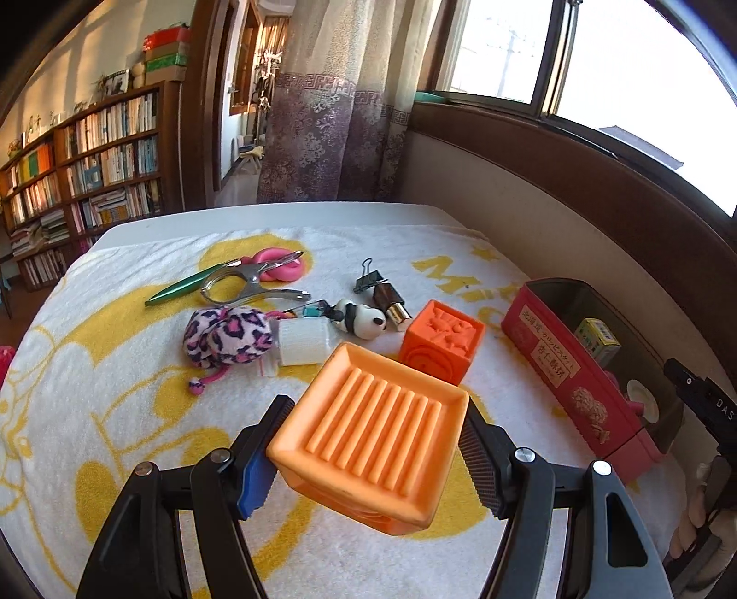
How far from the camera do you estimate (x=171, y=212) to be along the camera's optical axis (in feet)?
3.95

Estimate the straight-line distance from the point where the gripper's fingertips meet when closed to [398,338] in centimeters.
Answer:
13.9

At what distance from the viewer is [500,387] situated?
23.6 centimetres

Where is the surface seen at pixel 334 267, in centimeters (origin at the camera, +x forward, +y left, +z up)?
(34.6, 4.7, 7.1)

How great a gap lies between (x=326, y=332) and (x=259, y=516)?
5.44 inches

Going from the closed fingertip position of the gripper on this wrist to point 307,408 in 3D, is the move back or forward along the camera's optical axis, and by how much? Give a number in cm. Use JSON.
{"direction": "back", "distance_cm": 4.2}

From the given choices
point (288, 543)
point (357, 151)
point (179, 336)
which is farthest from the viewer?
point (357, 151)

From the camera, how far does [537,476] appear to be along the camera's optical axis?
6.2 centimetres

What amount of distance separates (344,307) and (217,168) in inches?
109.65

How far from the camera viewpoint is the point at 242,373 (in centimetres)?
20.7

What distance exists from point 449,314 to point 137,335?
0.30 meters

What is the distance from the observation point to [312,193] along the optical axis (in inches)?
28.22

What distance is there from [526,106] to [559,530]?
29.94 inches

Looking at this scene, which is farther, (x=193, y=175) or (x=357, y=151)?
(x=193, y=175)

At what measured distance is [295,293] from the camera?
0.907 ft

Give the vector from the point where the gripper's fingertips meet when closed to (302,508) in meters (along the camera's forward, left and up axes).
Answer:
(0.010, 0.042, -0.076)

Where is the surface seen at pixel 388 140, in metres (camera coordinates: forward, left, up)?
(0.800, -0.054, 0.613)

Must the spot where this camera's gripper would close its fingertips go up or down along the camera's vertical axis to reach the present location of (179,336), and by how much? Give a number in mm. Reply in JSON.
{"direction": "up", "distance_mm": 24}

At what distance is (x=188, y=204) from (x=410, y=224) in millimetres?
1566

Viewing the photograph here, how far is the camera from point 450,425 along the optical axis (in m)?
0.09

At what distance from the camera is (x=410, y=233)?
0.46 meters

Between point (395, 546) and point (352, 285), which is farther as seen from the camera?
point (352, 285)

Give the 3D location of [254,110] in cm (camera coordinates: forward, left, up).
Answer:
(298.4, 172.0, 311.6)

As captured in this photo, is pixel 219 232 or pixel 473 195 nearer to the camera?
pixel 219 232

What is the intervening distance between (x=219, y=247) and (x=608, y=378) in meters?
0.48

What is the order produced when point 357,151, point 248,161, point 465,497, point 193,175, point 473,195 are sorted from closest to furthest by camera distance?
point 465,497, point 473,195, point 357,151, point 193,175, point 248,161

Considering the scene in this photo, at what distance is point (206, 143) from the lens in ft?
3.94
